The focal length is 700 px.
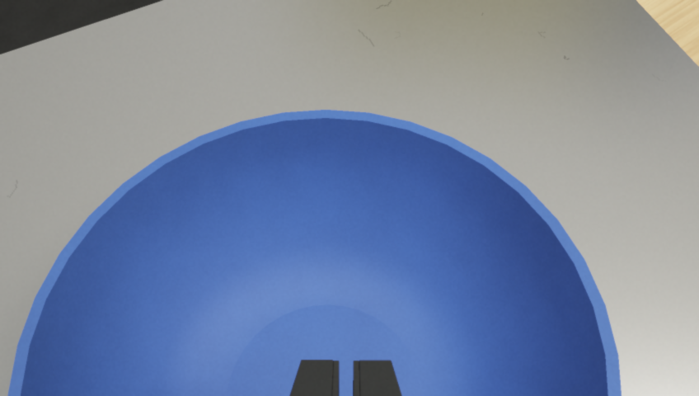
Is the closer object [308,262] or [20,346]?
[20,346]

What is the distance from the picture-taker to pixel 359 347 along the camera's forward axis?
20.9 centimetres

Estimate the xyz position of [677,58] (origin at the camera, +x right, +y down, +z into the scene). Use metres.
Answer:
(0.126, -0.053, 0.266)

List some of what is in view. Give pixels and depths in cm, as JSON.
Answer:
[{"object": "bowl", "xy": [318, 272], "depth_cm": 22.0}]

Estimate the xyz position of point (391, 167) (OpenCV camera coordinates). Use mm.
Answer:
(12, -9, 206)

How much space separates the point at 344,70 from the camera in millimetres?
269

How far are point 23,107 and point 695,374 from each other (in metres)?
0.250

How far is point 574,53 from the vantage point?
27.0 centimetres

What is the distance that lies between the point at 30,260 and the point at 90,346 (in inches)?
2.48

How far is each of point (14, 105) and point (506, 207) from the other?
0.191m

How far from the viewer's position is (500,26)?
0.912ft

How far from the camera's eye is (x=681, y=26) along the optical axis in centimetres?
27.5

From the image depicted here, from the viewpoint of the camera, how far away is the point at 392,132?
0.199m

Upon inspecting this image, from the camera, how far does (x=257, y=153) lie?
0.205 meters

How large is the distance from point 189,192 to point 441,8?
0.458 ft

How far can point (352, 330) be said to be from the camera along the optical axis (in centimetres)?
21.2

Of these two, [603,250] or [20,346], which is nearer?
[20,346]
